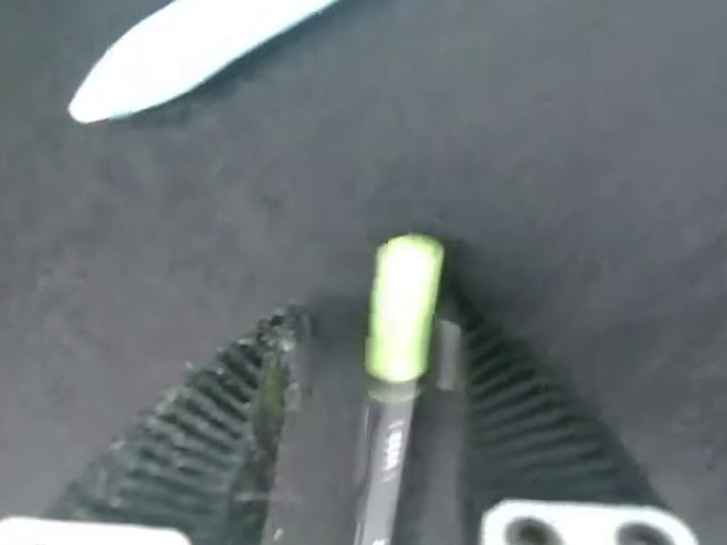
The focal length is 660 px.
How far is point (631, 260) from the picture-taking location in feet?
0.36

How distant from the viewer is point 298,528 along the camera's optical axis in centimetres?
16.9

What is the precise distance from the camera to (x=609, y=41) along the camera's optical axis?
3.58 inches

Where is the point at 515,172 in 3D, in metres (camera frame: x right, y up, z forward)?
(0.024, 0.016, 0.104)

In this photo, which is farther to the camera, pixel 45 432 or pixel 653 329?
pixel 45 432

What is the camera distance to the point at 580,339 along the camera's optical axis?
4.79 inches

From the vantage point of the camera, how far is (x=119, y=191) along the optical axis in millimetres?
116

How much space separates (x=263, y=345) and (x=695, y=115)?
0.255 feet

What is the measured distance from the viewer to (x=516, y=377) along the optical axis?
0.11m

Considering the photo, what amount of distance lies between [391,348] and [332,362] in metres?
0.01

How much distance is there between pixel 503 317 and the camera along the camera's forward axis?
12.2 cm

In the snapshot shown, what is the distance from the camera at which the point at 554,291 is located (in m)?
0.12

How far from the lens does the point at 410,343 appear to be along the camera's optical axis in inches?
4.94

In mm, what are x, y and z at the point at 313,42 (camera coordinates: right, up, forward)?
(-8, 35, 98)

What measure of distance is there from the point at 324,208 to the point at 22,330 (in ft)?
0.24

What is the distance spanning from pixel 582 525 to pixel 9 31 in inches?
4.24

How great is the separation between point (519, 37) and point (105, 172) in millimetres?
73

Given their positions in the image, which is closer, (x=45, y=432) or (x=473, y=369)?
(x=473, y=369)

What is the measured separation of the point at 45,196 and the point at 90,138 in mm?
16

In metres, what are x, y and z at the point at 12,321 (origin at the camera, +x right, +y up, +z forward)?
(-0.073, -0.010, 0.138)
